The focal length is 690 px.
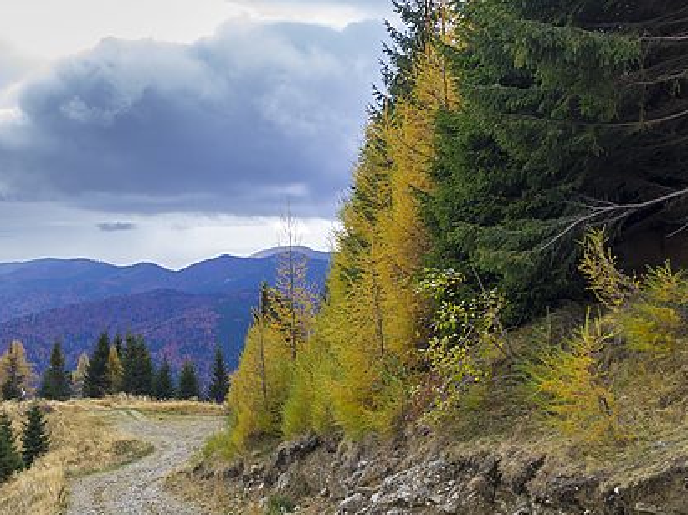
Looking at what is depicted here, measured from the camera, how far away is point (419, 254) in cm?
1853

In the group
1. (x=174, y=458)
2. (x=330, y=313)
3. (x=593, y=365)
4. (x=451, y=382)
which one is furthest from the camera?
(x=174, y=458)

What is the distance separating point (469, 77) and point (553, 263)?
4.21 meters

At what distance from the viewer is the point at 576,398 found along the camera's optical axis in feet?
36.1

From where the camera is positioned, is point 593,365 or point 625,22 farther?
point 625,22

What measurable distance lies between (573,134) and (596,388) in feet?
17.4

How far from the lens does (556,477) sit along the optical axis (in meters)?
10.4

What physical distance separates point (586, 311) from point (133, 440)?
39603mm

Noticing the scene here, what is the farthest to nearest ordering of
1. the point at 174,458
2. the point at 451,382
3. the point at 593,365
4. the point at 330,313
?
the point at 174,458 → the point at 330,313 → the point at 451,382 → the point at 593,365

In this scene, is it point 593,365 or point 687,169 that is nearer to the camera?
point 593,365

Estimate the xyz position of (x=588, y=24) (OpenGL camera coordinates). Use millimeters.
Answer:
(4526, 4518, -14833)

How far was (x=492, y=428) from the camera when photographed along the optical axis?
13446 mm

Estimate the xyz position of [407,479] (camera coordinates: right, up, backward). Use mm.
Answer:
(1095, -4251, -13729)

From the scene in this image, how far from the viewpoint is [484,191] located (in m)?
16.0

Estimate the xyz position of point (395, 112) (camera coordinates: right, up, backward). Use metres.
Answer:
(1.47, 4.69, -23.45)

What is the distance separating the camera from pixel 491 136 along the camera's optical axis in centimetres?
1613

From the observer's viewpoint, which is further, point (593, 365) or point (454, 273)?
point (454, 273)

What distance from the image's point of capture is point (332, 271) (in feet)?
84.6

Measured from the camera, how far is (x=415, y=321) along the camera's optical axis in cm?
1744

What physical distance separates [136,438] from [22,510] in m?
25.0

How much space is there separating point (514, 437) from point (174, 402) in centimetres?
6303

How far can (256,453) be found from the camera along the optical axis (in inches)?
1081

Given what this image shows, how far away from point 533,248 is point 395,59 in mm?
18525
